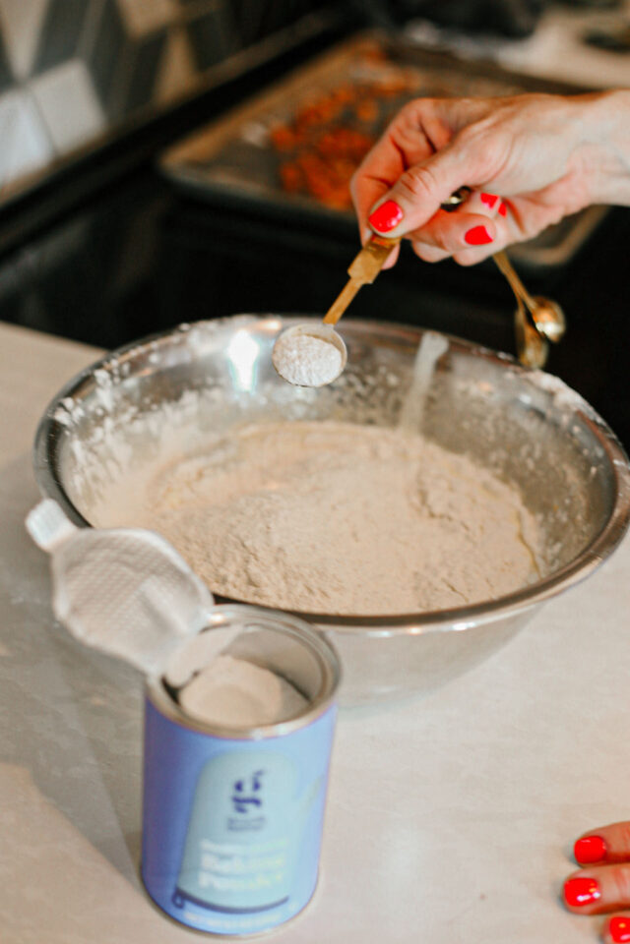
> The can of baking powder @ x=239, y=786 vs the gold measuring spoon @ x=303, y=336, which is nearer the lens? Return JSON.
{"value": "can of baking powder"}
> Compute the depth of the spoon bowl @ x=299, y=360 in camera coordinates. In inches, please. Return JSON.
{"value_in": 26.1}
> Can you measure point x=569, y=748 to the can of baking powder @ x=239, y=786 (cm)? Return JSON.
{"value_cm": 17.4}
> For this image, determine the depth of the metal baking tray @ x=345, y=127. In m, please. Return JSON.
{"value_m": 1.240}
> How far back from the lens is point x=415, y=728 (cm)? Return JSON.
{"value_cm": 61.1}
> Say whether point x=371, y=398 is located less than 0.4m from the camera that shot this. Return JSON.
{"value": false}
